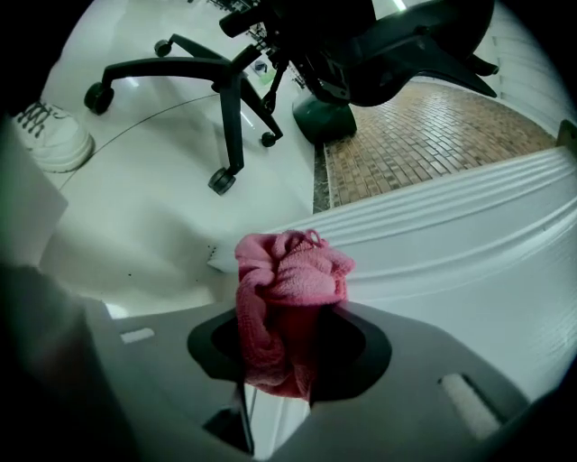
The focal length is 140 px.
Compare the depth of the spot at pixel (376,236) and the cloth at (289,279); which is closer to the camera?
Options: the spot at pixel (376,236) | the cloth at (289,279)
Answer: the cloth at (289,279)
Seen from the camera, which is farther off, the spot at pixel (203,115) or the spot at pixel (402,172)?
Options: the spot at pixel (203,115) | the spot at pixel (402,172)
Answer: the spot at pixel (402,172)
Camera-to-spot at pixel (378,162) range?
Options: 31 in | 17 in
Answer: 31 in
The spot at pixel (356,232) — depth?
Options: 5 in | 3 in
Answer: 5 in
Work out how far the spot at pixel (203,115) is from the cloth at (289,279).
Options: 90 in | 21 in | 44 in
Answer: 21 in
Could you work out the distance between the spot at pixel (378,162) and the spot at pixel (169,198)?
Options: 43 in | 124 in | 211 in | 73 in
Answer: 43 in
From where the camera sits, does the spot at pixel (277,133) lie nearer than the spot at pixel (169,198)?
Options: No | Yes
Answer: No
